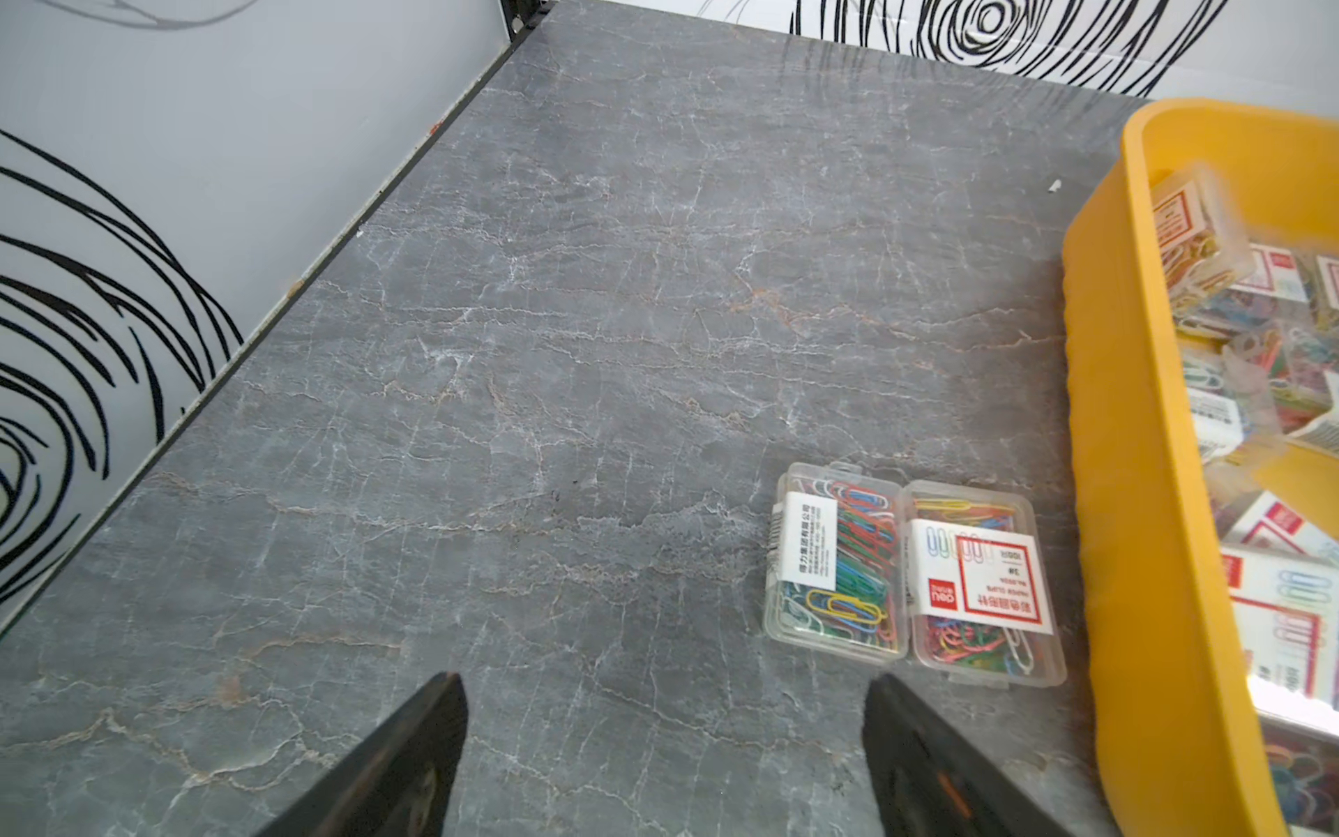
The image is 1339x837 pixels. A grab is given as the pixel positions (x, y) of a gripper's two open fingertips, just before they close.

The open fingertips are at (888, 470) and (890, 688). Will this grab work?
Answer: Yes

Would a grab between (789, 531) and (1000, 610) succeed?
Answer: No

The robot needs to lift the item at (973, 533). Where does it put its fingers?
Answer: [[884, 468], [898, 694]]

